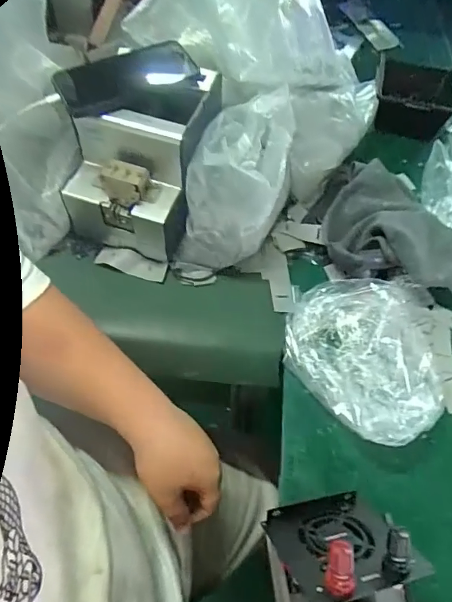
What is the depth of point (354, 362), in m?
0.467
